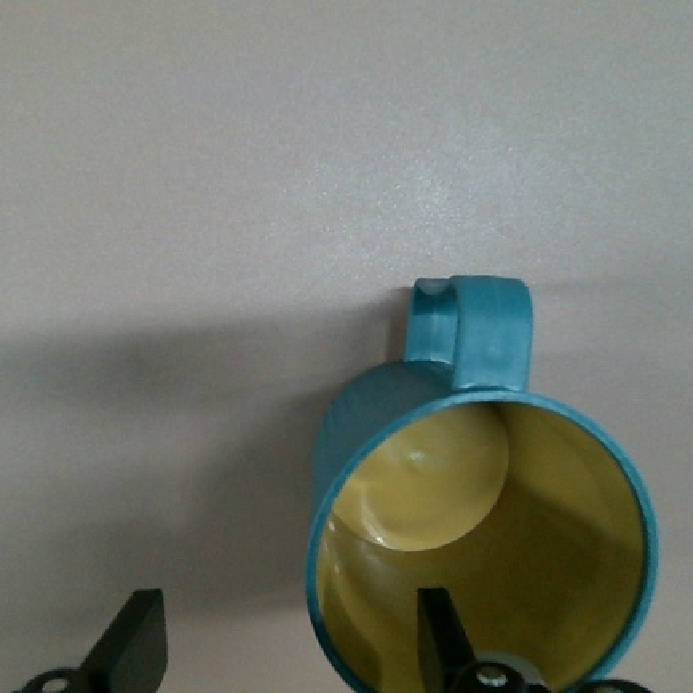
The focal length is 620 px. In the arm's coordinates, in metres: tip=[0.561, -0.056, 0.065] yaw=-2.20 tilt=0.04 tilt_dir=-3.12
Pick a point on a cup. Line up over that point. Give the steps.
Cup: at (481, 527)
Spot straight below the gripper: (297, 518)
Error right in the picture ≈ 0.067 m
Error up in the picture ≈ -0.001 m
Picture right, in the arm's axes = (cos(yaw), sin(yaw)) = (cos(-2.20), sin(-2.20)) = (-0.589, -0.808)
Picture up, in the arm's axes = (-sin(yaw), cos(yaw)) = (0.808, -0.589)
Move = error right × picture right + error up × picture up = 0.067 × (-0.589, -0.808) + (-0.001) × (0.808, -0.589) = (-0.040, -0.054) m
New position = tip + move = (0.561, -0.056) + (-0.040, -0.054) = (0.521, -0.110) m
Length of the move = √((-0.040)² + (-0.054)²) = 0.067 m
Lined up before the move (within 0.02 m)? 0.067 ≥ 0.02, so no
